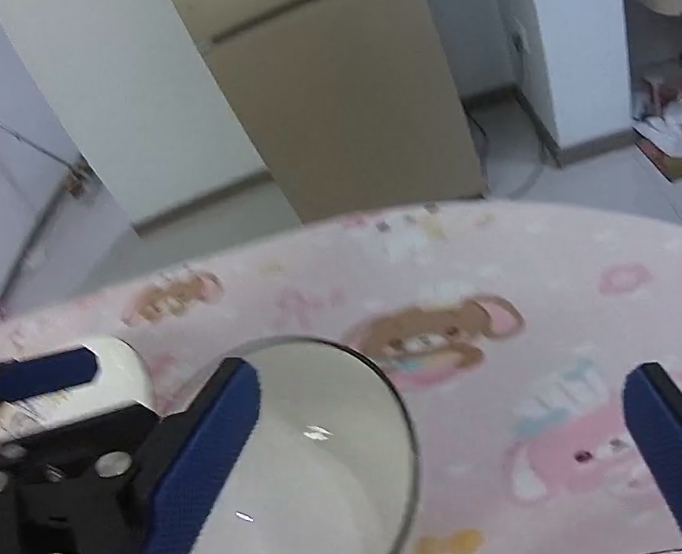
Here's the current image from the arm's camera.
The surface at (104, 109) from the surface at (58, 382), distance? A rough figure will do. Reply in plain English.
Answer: Measured point to point, the surface at (104, 109) and the surface at (58, 382) are 1.8m apart.
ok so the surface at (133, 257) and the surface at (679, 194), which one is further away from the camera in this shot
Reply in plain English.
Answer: Between the surface at (133, 257) and the surface at (679, 194), the one lying at greater depth is the surface at (133, 257).
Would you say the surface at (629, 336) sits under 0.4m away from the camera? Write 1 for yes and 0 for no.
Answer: 1
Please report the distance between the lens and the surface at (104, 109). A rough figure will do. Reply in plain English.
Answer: In camera coordinates, the surface at (104, 109) has a depth of 1.7m.
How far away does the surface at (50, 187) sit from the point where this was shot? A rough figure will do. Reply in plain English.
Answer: The z-distance from the camera to the surface at (50, 187) is 3.0m.
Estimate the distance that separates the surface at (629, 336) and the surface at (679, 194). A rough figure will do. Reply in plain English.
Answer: The 3D distance between the surface at (629, 336) and the surface at (679, 194) comes to 1.2m.
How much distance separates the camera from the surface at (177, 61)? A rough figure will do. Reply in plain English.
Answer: Seen from the camera, the surface at (177, 61) lies at a depth of 1.5m.
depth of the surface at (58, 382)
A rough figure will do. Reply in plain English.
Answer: Seen from the camera, the surface at (58, 382) lies at a depth of 0.2m.
